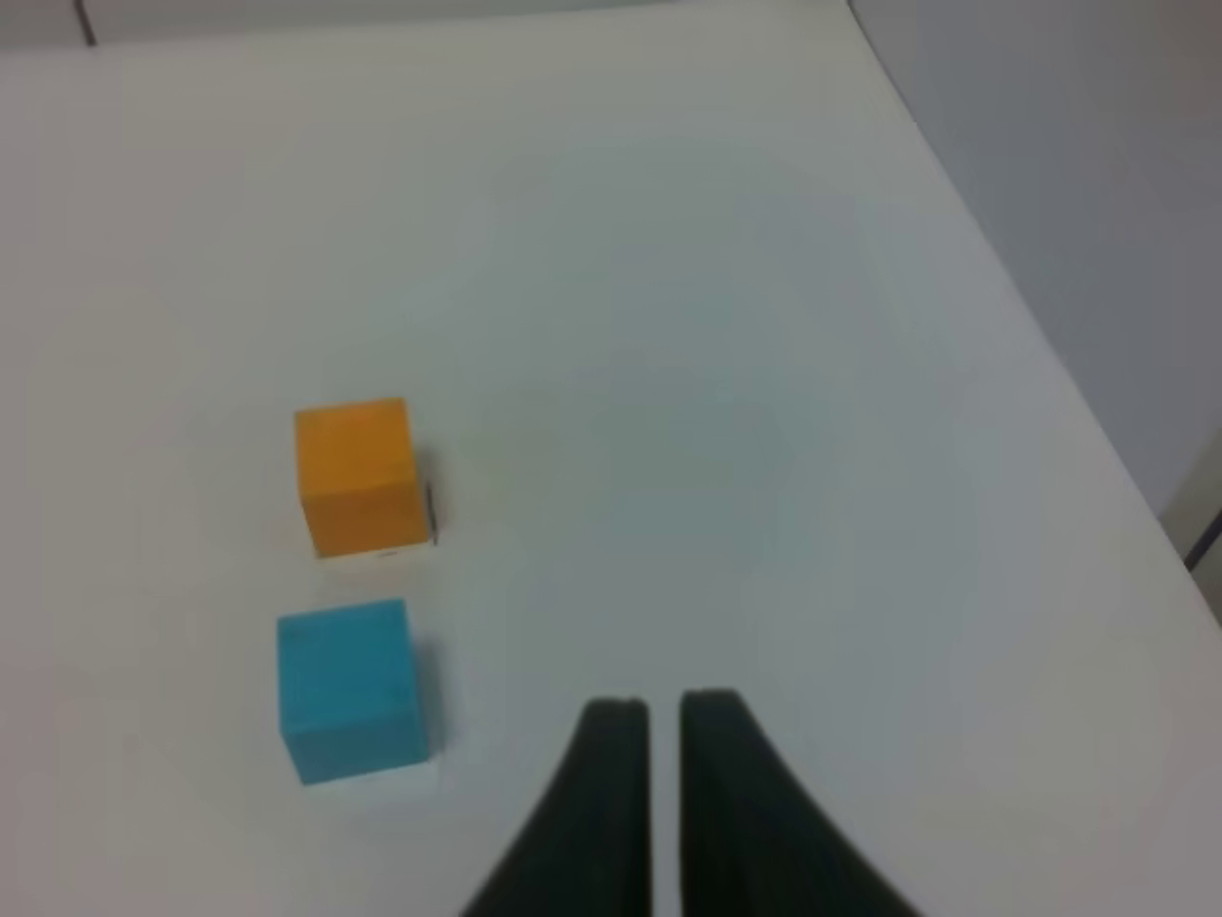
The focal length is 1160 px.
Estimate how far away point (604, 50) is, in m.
0.669
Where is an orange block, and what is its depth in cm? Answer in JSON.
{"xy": [358, 486], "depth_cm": 41.0}
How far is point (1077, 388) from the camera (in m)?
0.509
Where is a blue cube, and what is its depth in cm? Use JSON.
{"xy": [350, 698], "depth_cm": 36.0}
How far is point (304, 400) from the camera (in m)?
0.488
